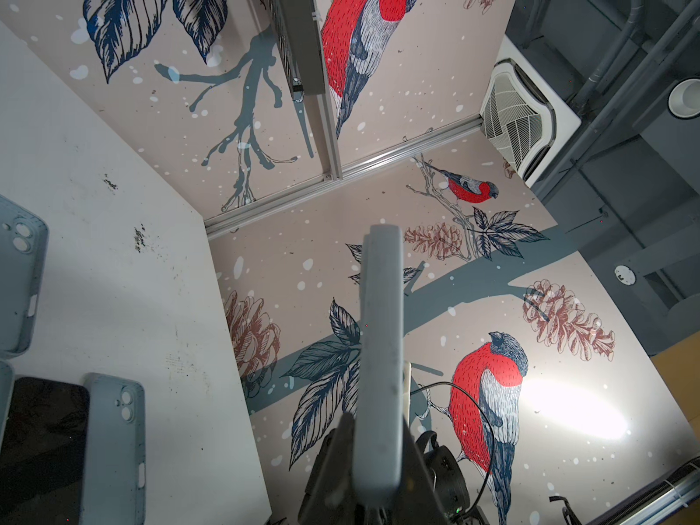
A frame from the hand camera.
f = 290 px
Input: So how far is the spot at pixel x=437, y=170 from the pale grey phone case at x=381, y=345 (cm)? Roughly is fine.
Output: 95
Input: So how far is the spot at pixel x=521, y=421 from the spot at pixel x=89, y=505 (cm)? Roughly is fine.
Output: 76
Input: So how far is the spot at pixel x=363, y=150 from the spot at pixel x=234, y=111 (cm)? Roughly is fine.
Output: 39
Input: So how far is the spot at pixel x=170, y=89 from the spot at pixel x=433, y=338 (cm)? Roughly is fine.
Output: 76
Input: Looking at this photo, is the pale grey phone case at x=381, y=345 farther from the camera than the spot at pixel x=437, y=170? Reply YES or NO.
Output: NO
